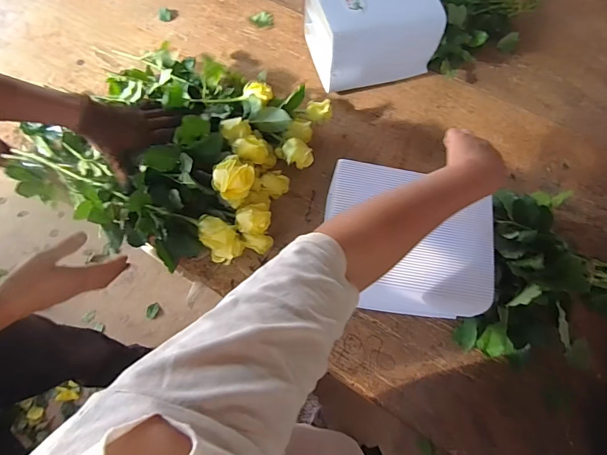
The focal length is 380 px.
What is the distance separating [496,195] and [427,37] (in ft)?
1.113

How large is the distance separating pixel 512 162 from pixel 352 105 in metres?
0.314

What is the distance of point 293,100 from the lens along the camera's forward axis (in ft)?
2.103

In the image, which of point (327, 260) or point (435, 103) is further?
point (435, 103)

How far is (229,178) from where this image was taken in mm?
546

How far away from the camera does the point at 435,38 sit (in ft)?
2.213

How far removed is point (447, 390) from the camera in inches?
20.68

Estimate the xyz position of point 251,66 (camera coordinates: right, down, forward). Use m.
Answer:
(-0.106, -0.338, 0.795)

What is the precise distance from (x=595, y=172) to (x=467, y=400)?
45.4 centimetres

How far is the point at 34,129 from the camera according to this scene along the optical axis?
0.673 m

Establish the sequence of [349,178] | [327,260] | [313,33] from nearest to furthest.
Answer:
[327,260]
[349,178]
[313,33]

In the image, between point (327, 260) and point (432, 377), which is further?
point (432, 377)

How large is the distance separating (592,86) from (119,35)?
3.271ft

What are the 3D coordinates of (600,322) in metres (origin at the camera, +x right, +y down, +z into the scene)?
(0.425, 0.135, 0.526)

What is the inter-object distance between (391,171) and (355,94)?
30.3 cm

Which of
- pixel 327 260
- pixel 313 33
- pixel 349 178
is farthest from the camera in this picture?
pixel 313 33

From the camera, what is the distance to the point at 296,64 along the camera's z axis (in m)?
0.788

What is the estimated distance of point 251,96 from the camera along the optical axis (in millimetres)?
635

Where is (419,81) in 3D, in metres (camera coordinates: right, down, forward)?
(0.234, -0.293, 0.739)

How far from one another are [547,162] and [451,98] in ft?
0.695

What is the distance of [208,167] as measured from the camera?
0.584 metres

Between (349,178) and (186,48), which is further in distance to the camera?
(186,48)

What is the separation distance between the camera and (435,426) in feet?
1.686
